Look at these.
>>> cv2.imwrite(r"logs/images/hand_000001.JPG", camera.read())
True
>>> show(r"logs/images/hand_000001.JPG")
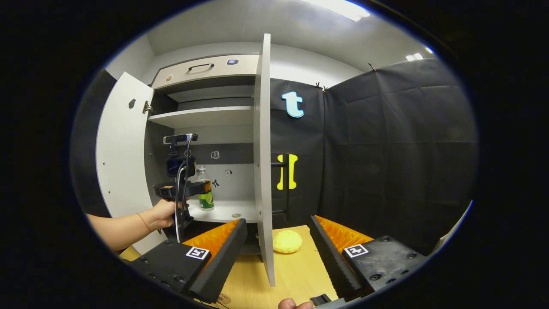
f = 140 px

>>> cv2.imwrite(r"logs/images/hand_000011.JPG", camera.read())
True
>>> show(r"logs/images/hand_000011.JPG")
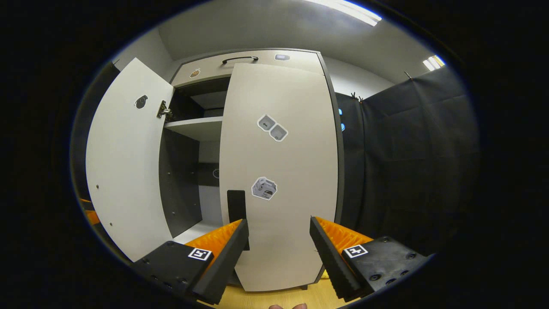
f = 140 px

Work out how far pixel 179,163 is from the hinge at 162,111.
roughly 227 millimeters

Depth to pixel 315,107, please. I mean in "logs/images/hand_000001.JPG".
roughly 1145 millimeters

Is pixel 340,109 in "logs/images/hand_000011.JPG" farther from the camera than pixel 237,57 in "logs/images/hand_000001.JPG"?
yes

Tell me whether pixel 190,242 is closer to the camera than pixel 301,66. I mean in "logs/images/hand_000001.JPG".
yes

